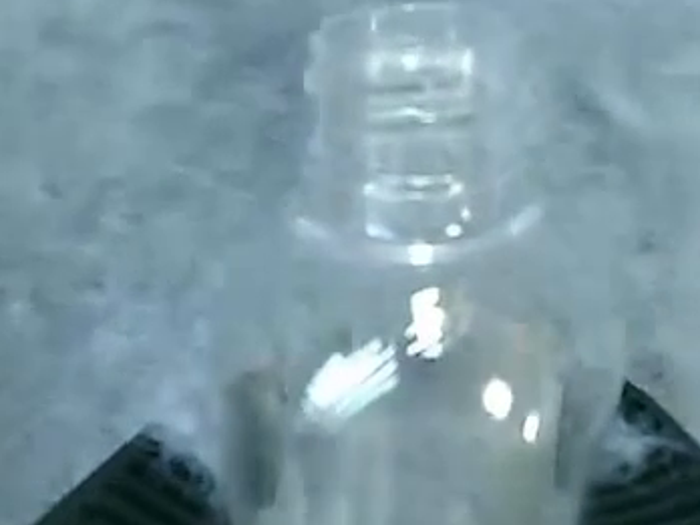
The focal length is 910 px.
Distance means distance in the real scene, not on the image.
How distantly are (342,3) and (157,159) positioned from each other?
0.110 ft

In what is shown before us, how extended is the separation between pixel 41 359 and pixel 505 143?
0.08m

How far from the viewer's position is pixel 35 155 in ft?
0.42

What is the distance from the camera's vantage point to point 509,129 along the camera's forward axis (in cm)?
11.8

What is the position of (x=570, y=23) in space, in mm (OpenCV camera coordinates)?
(28, -31, 116)

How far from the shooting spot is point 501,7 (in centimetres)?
11.5

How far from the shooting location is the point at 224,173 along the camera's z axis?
0.13m

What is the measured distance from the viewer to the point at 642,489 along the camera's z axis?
103 mm

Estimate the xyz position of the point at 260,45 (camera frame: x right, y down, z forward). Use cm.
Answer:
(-1.2, -2.8, 11.9)

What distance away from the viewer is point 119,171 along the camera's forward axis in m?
0.13

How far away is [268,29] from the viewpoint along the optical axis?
118 millimetres

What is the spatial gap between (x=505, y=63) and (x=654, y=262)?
0.121 feet

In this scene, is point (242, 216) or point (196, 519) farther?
point (242, 216)

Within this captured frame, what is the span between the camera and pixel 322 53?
118 mm

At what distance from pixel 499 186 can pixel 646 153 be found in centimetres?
2.1

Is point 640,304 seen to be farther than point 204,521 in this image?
Yes

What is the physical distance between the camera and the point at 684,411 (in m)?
0.14

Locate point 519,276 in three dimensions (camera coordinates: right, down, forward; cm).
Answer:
(2.3, 0.2, 12.4)

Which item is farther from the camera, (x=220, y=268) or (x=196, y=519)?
(x=220, y=268)

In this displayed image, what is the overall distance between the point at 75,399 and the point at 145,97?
5.2 centimetres
